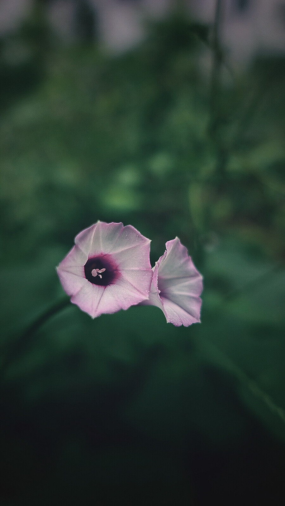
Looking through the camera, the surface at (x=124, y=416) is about 14.1 centimetres away.
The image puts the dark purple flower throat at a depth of 10.2 centimetres.
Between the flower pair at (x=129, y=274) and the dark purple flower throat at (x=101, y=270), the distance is 0.9 centimetres.
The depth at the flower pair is 9.7 centimetres.
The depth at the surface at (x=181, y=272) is 10.5 centimetres.
